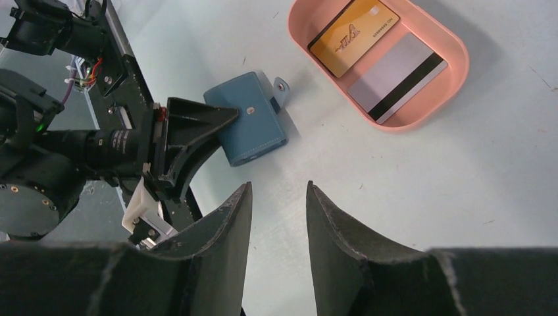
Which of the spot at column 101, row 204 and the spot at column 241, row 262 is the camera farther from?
The spot at column 101, row 204.
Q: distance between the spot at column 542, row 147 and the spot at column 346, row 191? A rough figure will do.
17 centimetres.
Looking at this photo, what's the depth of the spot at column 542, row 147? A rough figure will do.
24 centimetres.
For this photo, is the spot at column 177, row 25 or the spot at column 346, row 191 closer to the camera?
The spot at column 346, row 191.
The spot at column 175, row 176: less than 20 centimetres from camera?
No.
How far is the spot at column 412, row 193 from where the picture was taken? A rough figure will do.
28 centimetres.
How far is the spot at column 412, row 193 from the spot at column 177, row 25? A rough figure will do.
42 centimetres.
